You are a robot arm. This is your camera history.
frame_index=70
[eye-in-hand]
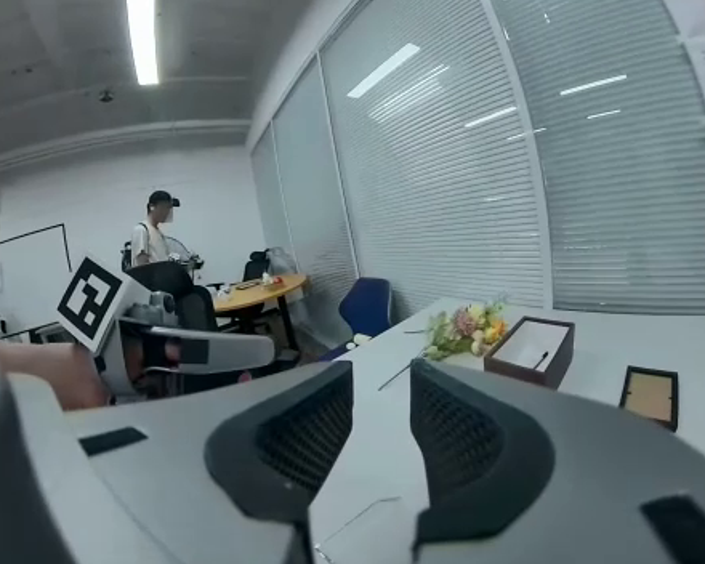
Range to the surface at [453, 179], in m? approximately 0.82 meters
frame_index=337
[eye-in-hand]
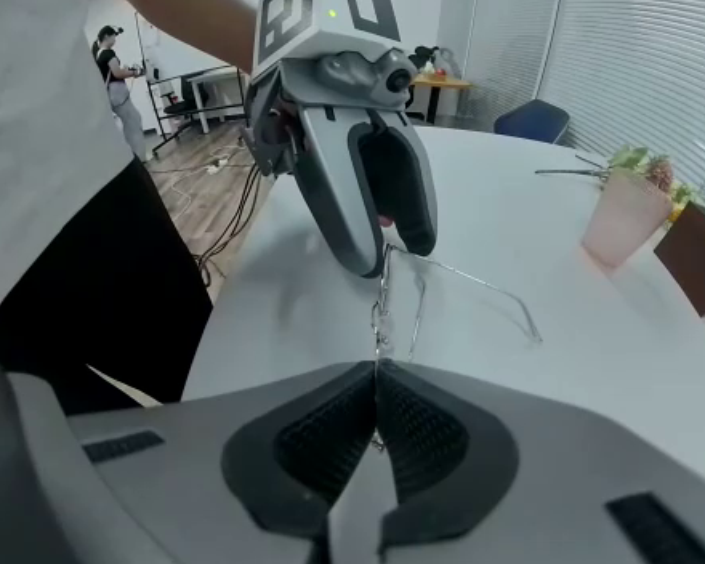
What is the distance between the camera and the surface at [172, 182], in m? approximately 1.91 meters
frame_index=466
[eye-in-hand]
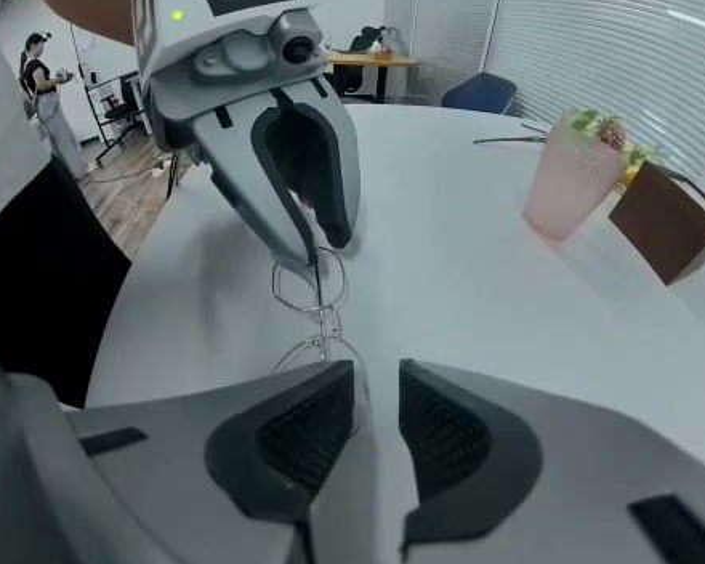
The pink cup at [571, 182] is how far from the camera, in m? approximately 0.14 meters
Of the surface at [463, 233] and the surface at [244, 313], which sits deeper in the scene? the surface at [463, 233]
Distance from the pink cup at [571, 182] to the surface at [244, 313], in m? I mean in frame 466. approximately 0.27 meters
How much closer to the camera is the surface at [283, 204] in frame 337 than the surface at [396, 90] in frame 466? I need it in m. 1.75 meters
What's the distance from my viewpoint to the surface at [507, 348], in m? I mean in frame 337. approximately 0.15 meters
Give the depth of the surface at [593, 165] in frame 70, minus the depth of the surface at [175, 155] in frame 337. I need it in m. -1.92 meters
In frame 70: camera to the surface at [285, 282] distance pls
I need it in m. approximately 2.10 meters
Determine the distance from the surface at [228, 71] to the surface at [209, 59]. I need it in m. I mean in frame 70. approximately 0.33 meters
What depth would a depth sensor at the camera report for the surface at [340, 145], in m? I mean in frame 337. approximately 0.12 meters
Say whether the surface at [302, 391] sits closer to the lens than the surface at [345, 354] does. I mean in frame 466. yes
